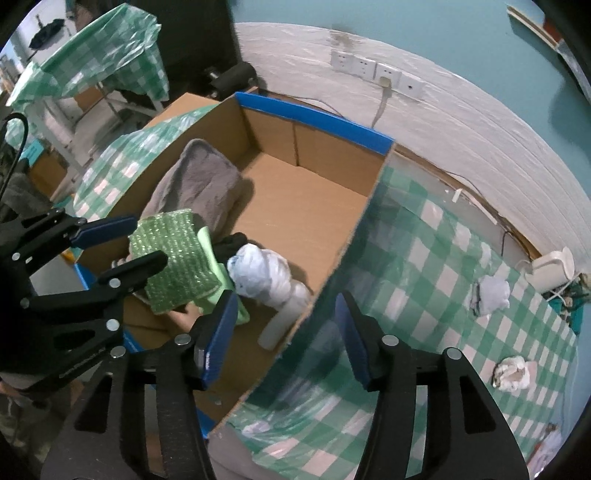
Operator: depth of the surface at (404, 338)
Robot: approx. 218 millimeters
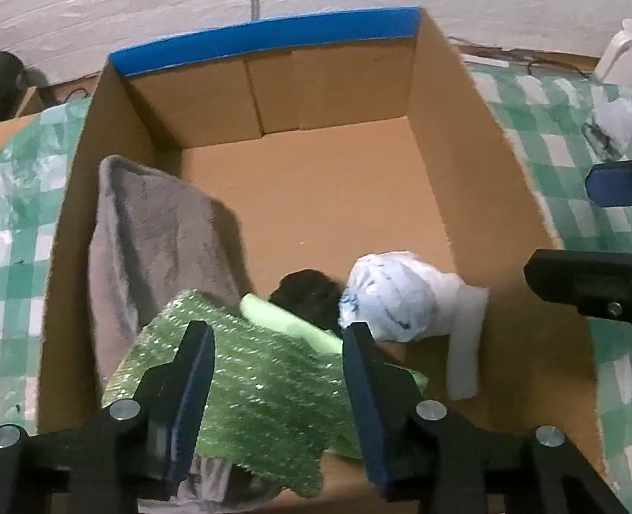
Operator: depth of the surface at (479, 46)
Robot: approx. 864 millimeters
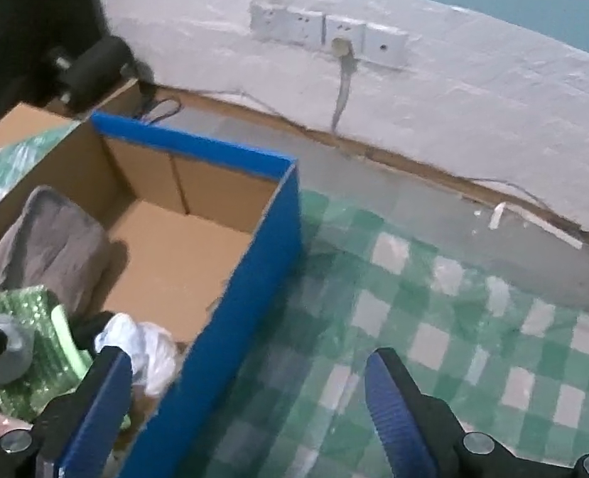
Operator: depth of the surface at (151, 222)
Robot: approx. 438 millimeters
